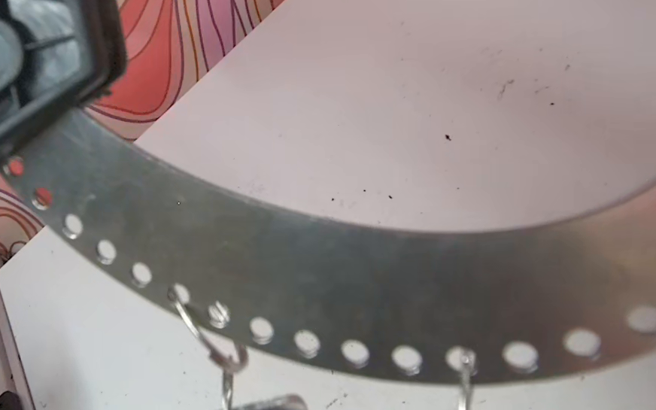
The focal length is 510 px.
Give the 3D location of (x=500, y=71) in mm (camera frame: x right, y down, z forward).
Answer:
(151, -117, 498)

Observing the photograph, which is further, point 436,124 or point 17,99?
point 436,124

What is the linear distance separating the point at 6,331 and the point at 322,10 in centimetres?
50.3

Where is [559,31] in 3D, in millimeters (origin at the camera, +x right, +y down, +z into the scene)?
(203, -150, 502)

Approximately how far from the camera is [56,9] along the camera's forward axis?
74 mm

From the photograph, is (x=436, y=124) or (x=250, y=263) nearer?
(x=250, y=263)

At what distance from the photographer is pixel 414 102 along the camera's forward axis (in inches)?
19.92

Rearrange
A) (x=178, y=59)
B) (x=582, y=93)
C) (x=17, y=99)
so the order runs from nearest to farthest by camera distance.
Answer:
(x=17, y=99), (x=582, y=93), (x=178, y=59)

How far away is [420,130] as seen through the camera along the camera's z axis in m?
0.487

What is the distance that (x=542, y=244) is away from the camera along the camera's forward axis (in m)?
0.079

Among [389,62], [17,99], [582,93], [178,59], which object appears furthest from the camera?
[178,59]

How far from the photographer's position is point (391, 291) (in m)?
0.084

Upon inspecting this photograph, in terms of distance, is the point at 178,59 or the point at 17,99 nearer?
the point at 17,99

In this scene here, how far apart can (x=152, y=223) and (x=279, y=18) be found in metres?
0.597

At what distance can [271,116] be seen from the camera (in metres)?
0.551

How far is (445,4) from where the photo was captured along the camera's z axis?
22.11 inches

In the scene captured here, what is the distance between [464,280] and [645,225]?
23 millimetres

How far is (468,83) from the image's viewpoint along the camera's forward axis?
501mm

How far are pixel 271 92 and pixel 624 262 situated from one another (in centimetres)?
51.9

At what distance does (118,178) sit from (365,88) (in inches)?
18.36

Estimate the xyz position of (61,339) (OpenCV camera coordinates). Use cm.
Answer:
(-26.7, 12.7, 47.5)

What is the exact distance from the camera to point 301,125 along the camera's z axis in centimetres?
53.1

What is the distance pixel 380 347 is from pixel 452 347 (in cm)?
1.1
